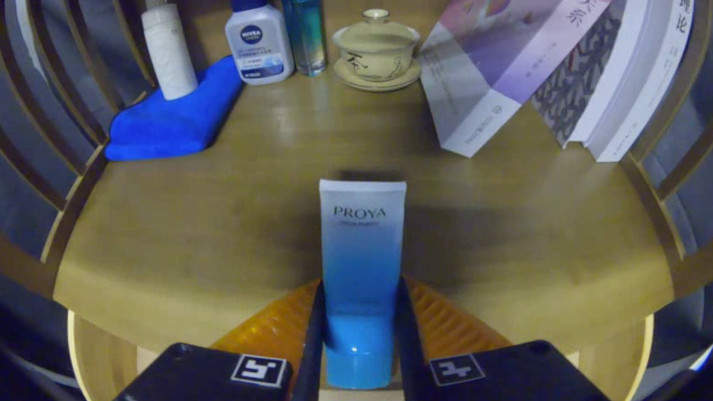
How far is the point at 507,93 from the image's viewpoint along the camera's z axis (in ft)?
0.525

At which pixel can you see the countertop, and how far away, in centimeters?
[212, 216], 19.7 centimeters

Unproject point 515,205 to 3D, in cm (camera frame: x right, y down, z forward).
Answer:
(11.1, 0.7, 18.9)

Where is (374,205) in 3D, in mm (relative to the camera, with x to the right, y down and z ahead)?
(7, 3, 122)

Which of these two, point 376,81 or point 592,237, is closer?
point 592,237

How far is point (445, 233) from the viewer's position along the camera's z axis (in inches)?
7.15

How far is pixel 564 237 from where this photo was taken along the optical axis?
17.0 centimetres

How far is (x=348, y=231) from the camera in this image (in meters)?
0.124

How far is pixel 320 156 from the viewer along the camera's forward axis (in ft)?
0.742

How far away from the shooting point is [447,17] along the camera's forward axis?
0.230 meters

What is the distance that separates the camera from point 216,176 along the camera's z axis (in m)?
0.219

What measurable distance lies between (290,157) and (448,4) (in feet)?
0.790

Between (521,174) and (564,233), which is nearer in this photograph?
(564,233)

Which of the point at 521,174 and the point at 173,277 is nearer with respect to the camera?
the point at 173,277

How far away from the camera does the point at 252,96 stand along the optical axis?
0.924 ft

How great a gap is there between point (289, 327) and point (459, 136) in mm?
176

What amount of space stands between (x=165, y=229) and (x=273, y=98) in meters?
0.180

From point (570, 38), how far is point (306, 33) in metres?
0.241
